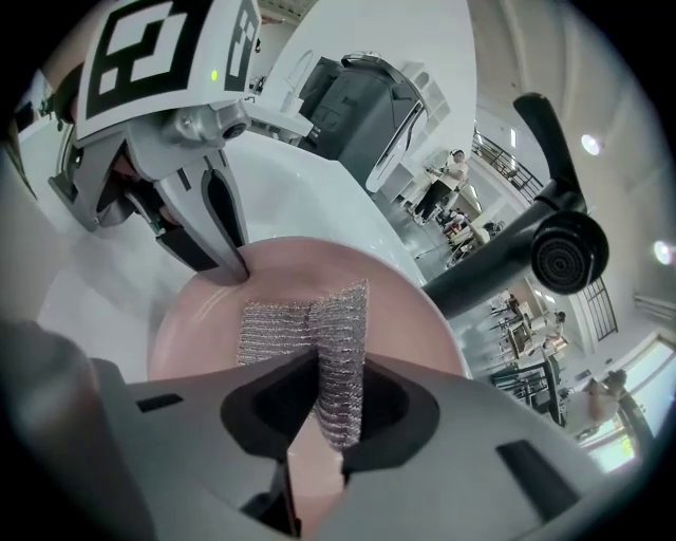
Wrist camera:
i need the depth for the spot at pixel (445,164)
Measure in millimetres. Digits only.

2554

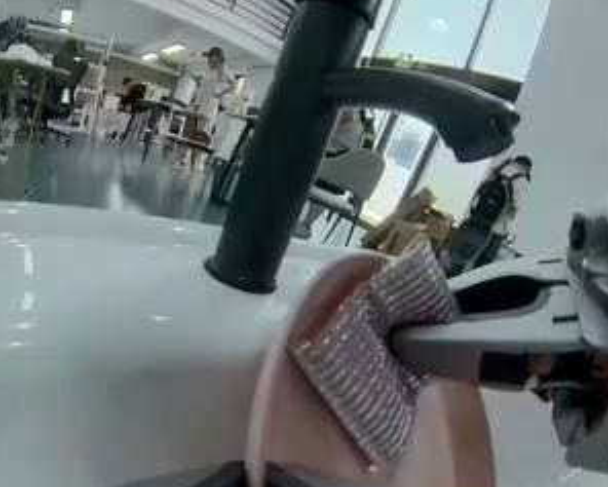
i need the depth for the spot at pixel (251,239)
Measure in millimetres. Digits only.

164

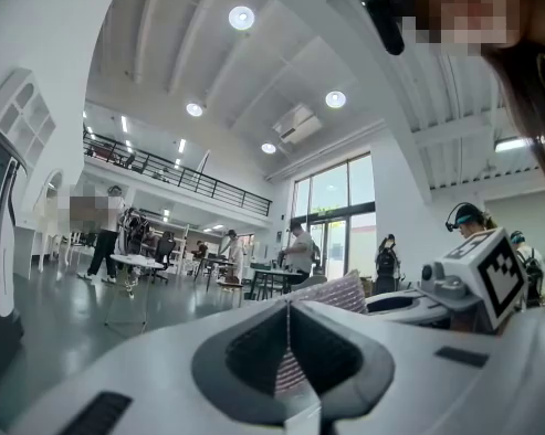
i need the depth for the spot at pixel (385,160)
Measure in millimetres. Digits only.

3591

